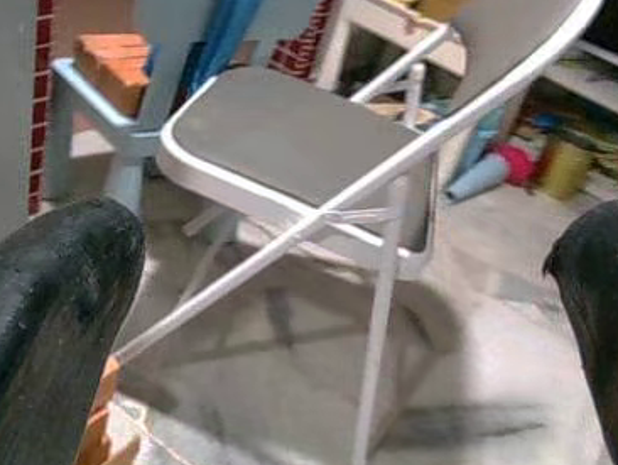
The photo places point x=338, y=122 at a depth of 1037 millimeters.
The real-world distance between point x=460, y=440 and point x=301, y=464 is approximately 298 millimeters.
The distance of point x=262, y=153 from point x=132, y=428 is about 465 millimeters.
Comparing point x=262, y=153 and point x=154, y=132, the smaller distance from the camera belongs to point x=262, y=153.
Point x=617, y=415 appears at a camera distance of 86 millimeters.
